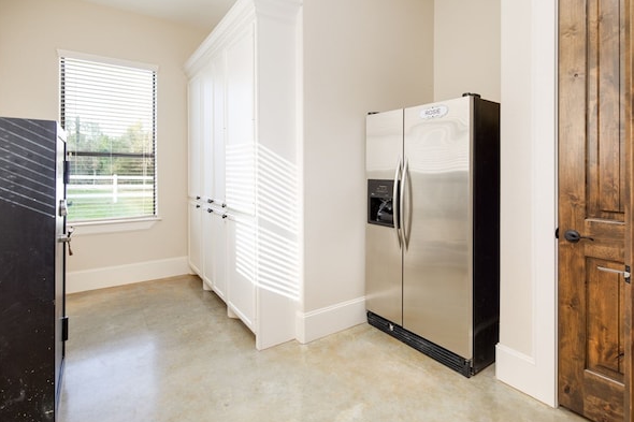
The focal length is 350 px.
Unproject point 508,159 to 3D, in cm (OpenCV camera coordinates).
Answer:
(111, -30, 204)

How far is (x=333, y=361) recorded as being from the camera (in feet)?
7.84

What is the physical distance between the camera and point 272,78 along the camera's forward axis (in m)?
2.55

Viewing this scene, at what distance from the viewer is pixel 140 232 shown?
418cm

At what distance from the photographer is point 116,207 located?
4041mm

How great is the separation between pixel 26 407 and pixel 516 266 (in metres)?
2.58

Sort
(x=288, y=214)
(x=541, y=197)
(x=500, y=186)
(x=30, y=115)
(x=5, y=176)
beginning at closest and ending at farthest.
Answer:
1. (x=5, y=176)
2. (x=541, y=197)
3. (x=500, y=186)
4. (x=288, y=214)
5. (x=30, y=115)

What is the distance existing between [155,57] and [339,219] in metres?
3.07

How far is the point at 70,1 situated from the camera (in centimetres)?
369

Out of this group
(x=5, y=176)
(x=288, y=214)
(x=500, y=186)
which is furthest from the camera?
(x=288, y=214)

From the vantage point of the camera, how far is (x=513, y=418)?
5.89 ft

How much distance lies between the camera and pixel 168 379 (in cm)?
219

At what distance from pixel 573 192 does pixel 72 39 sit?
464 cm

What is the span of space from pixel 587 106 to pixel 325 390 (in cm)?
205

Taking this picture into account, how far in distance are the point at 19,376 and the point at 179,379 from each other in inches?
32.1

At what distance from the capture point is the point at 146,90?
13.6 feet

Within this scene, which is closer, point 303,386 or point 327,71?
point 303,386

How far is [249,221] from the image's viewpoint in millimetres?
2691

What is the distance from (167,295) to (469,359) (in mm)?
2934

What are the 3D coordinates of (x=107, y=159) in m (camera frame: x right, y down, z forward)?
(-2.33, -0.58, 3.96)

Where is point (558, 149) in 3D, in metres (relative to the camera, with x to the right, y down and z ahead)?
(1.26, -0.32, 1.83)

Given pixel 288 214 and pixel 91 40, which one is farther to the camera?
pixel 91 40

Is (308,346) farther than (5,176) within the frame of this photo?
Yes
